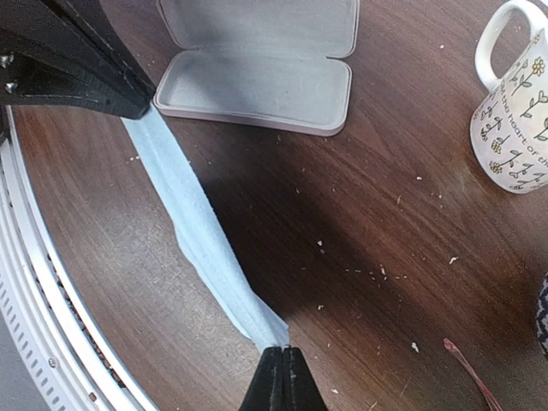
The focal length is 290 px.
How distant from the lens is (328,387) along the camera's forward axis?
17.4 centimetres

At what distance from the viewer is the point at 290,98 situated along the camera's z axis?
0.227 metres

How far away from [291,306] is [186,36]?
0.807 feet

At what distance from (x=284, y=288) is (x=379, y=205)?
0.293ft

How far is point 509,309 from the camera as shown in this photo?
6.63 inches

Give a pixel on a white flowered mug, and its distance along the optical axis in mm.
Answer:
(514, 111), 136 mm

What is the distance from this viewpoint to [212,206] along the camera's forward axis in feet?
0.702

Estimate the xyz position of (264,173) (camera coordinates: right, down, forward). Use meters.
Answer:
(-0.011, -0.023, 0.216)

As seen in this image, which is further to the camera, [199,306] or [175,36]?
[175,36]

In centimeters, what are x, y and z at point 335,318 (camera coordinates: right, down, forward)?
(3.9, 7.8, 18.6)

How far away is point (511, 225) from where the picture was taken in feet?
0.604

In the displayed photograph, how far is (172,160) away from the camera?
9.9 cm

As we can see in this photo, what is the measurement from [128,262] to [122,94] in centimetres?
15.9

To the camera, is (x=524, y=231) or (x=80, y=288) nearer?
(x=524, y=231)

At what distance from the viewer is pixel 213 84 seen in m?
0.239

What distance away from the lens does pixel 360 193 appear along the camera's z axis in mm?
205

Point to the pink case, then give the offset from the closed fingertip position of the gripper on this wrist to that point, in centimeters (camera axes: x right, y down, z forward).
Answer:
(261, 60), offset (-1.6, -18.1, 14.3)

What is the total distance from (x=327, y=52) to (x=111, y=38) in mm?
181

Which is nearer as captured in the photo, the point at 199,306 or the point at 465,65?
the point at 199,306
